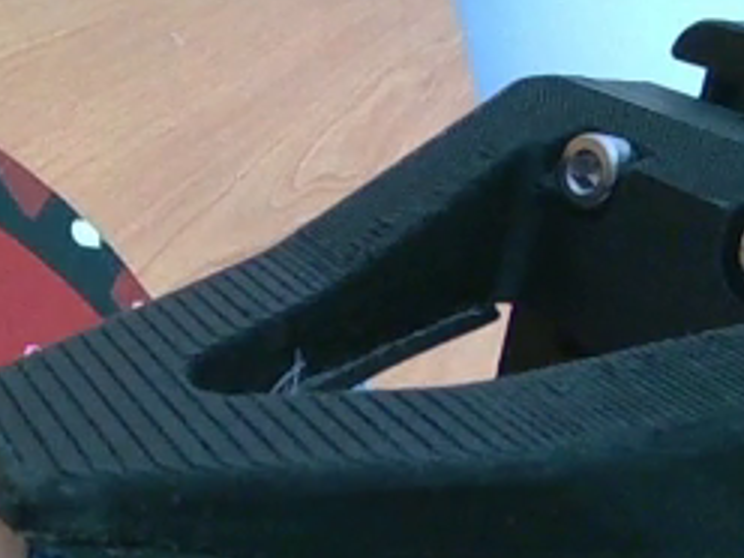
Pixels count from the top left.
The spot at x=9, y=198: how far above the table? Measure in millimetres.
0mm
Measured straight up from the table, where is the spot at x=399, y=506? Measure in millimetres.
218mm
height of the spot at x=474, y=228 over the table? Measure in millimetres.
212mm
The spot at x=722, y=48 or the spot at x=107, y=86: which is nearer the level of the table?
the spot at x=107, y=86
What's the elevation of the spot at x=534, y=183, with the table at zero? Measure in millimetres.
216mm
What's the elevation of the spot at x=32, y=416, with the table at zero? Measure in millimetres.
196mm
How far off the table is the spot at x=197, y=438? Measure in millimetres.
206mm
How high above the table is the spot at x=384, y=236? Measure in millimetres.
208mm
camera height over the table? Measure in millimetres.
246mm
